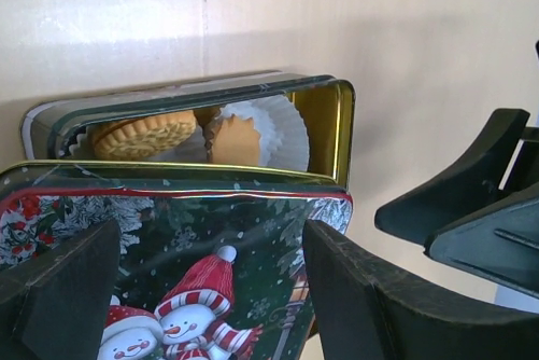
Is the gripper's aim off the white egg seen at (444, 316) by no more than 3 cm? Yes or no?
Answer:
There isn't a white egg in this view.
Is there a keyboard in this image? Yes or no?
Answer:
no
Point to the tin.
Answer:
(323, 108)
